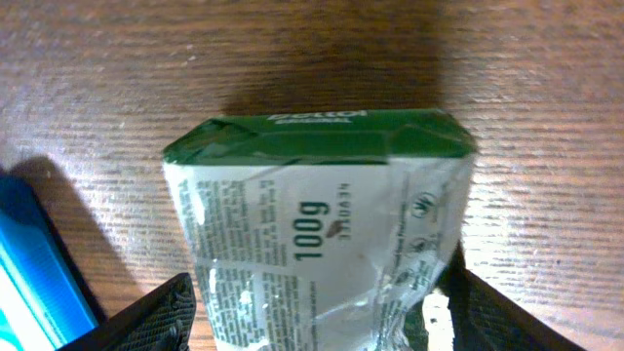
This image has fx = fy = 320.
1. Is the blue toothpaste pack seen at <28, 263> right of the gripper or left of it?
Left
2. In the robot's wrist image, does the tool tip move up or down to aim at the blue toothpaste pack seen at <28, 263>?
Up
